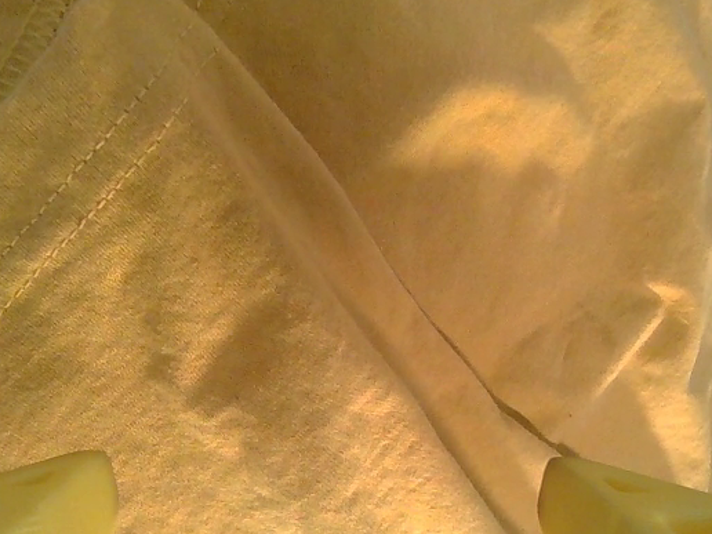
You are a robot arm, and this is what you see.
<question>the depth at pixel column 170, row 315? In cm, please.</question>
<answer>Approx. 11.7 cm</answer>
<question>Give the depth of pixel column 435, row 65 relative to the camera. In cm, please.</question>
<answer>Approx. 16.0 cm</answer>
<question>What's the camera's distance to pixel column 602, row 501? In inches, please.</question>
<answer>Approx. 3.0 in</answer>
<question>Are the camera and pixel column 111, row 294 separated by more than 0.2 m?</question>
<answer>No</answer>
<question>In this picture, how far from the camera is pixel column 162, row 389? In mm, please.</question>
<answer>Approx. 118 mm</answer>
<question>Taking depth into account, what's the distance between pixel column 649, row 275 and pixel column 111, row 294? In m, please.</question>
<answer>Approx. 0.194 m</answer>
